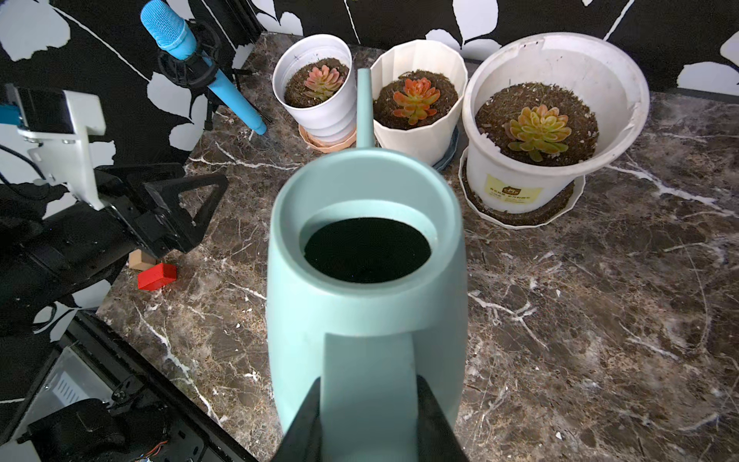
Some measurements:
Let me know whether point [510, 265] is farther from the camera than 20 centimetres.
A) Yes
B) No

A

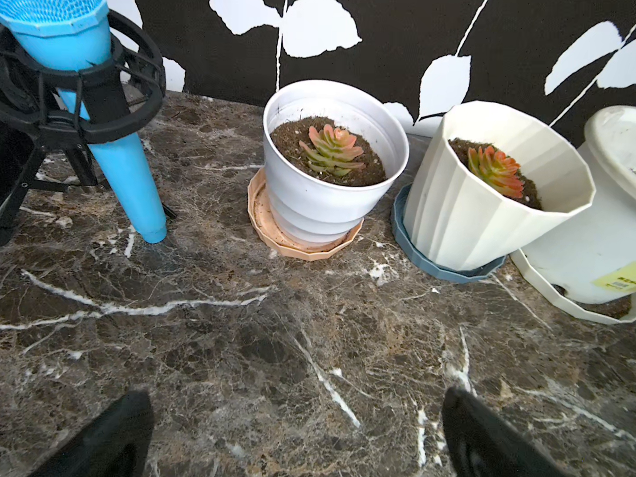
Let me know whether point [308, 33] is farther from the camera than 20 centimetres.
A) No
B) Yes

B

